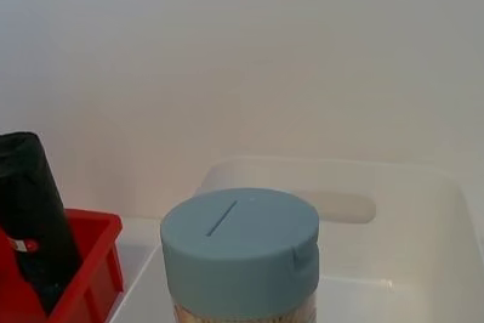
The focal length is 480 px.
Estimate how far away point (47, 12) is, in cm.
42.1
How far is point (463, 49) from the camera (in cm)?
37.8
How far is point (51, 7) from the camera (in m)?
0.42
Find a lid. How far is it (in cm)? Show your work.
Pixel: (238, 245)
Edge pixels: (164, 254), (318, 254)
Span in pixels = 318 - 164 = 154 px
Real span ~ 4.2 cm
Depth = focal length * real span / span in pixels = 480 * 4.2 / 154 = 13.1 cm
